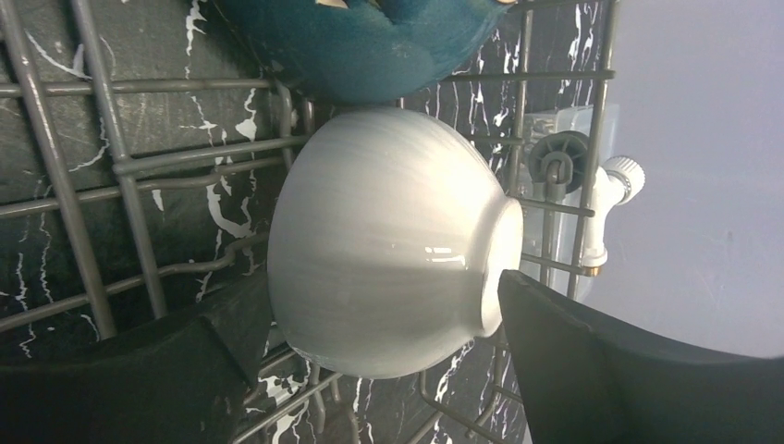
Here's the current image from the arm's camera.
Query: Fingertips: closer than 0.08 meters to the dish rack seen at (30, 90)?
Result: no
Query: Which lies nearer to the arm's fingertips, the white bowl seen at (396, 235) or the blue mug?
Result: white bowl
